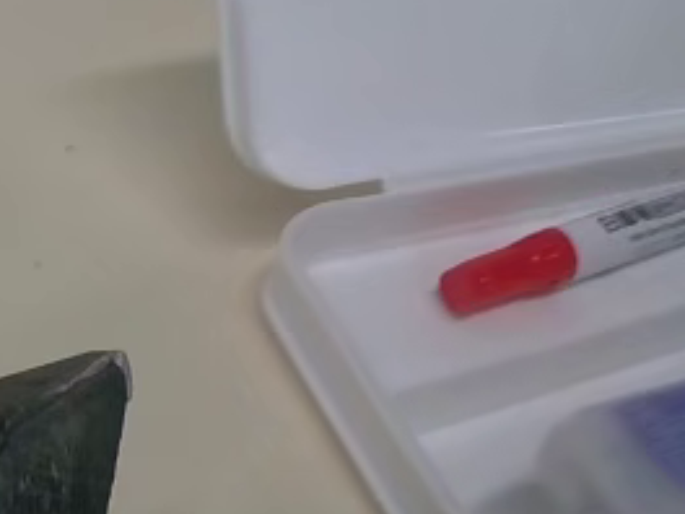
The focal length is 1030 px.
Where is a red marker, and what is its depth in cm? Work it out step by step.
Position in the image: (618, 232)
Opposite edges: (610, 202), (632, 264)
Size in the image = √((632 - 610)² + (264 - 202)²) = 66 px
True size ≈ 1.6 cm
Distance = focal length · true size / size in the image = 1030 · 1.6 / 66 = 25.0 cm
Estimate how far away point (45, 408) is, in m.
0.08
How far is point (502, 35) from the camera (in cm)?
23.4
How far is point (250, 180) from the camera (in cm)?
23.9
